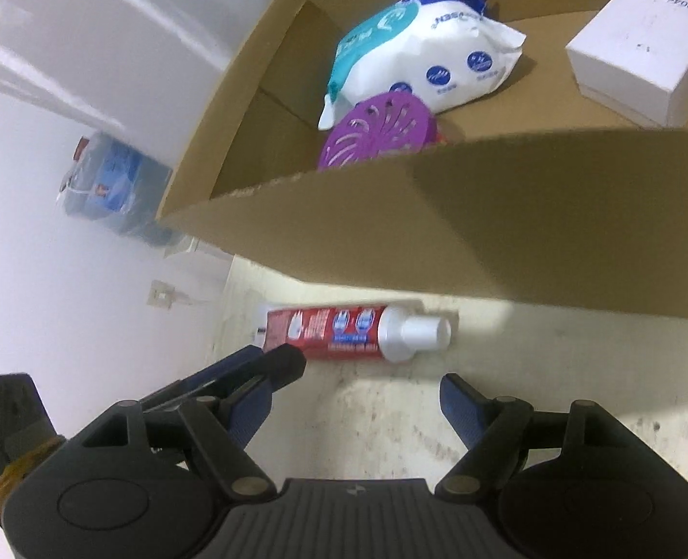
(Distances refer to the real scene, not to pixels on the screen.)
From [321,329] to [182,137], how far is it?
0.61 meters

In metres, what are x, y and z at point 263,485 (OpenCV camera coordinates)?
(-0.015, 0.038, 0.057)

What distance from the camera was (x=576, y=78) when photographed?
0.14 metres

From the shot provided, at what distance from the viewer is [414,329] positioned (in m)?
0.16

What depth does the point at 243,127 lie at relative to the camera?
0.20 meters

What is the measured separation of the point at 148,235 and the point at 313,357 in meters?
0.94

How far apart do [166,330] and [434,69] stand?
1.21 m

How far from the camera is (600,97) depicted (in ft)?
0.43

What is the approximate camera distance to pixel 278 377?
0.17 m

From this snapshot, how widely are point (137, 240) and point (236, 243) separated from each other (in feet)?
3.45

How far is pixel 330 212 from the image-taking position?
10.9 cm

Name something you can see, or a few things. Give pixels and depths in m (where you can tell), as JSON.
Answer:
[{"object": "small white carton", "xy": [645, 51]}, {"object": "purple round air freshener", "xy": [378, 128], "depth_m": 0.165}, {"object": "box", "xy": [553, 216], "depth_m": 0.070}, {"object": "water bottle", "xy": [113, 182]}, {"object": "white cap", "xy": [418, 334], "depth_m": 0.159}]

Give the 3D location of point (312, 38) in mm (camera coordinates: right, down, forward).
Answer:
(-27, -184, 228)

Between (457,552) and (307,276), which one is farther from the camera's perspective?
(307,276)

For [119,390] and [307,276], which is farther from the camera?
[119,390]

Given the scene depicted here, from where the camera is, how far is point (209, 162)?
0.19 meters

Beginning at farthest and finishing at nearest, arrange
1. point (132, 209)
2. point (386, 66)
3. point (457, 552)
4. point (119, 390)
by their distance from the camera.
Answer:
point (119, 390), point (132, 209), point (386, 66), point (457, 552)

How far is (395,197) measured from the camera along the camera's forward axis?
88mm
